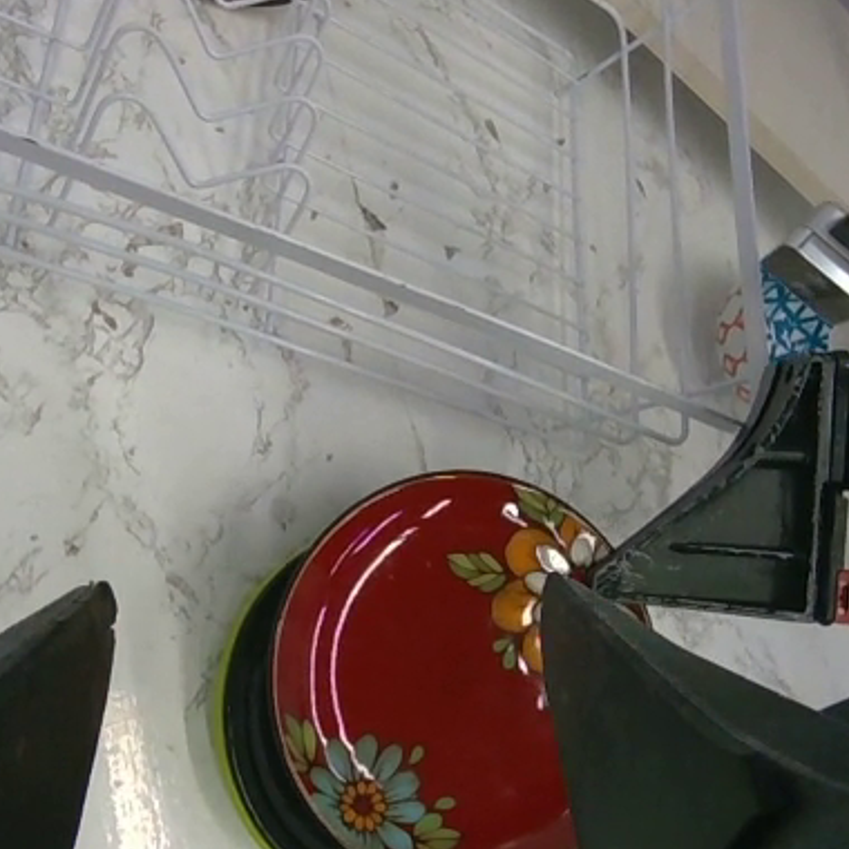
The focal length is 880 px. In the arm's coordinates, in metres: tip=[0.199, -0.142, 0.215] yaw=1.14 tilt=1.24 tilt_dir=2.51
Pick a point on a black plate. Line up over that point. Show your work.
Black plate: at (260, 756)
Spot straight below the gripper: (46, 692)
Error right in the image ≈ 0.075 m
Error up in the image ≈ -0.023 m
Image right, in the arm's axes = (cos(yaw), sin(yaw)) = (cos(1.14), sin(1.14)) = (0.418, 0.909)
Image up, in the arm's axes = (-sin(yaw), cos(yaw)) = (-0.909, 0.418)
Move = error right * image right + error up * image up = 0.075 * (0.418, 0.909) + (-0.023) * (-0.909, 0.418) = (0.052, 0.059) m
Target = tip + move = (0.199, -0.142) + (0.052, 0.059) = (0.251, -0.083) m
Length of the move = sqrt(0.052^2 + 0.059^2) = 0.079 m
Lined up already (within 0.02 m)? 0.079 >= 0.02, so no
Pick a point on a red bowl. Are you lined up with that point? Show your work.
Red bowl: at (423, 680)
Spot straight below the gripper: (46, 692)
Error right in the image ≈ 0.132 m
Error up in the image ≈ 0.006 m
Image right, in the arm's axes = (cos(yaw), sin(yaw)) = (cos(1.14), sin(1.14)) = (0.418, 0.909)
Image up, in the arm's axes = (-sin(yaw), cos(yaw)) = (-0.909, 0.418)
Move = error right * image right + error up * image up = 0.132 * (0.418, 0.909) + 0.006 * (-0.909, 0.418) = (0.050, 0.122) m
Target = tip + move = (0.199, -0.142) + (0.050, 0.122) = (0.249, -0.020) m
Length of the move = sqrt(0.050^2 + 0.122^2) = 0.132 m
Lined up (within 0.02 m)? 0.132 >= 0.02, so no
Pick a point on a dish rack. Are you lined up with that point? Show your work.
Dish rack: at (280, 249)
Spot straight below the gripper: (46, 692)
Error right in the image ≈ 0.038 m
Error up in the image ≈ 0.137 m
Image right, in the arm's axes = (cos(yaw), sin(yaw)) = (cos(1.14), sin(1.14)) = (0.418, 0.909)
Image up, in the arm's axes = (-sin(yaw), cos(yaw)) = (-0.909, 0.418)
Move = error right * image right + error up * image up = 0.038 * (0.418, 0.909) + 0.137 * (-0.909, 0.418) = (-0.109, 0.092) m
Target = tip + move = (0.199, -0.142) + (-0.109, 0.092) = (0.090, -0.050) m
Length of the move = sqrt((-0.109)^2 + 0.092^2) = 0.143 m
Lined up (within 0.02 m)? 0.143 >= 0.02, so no
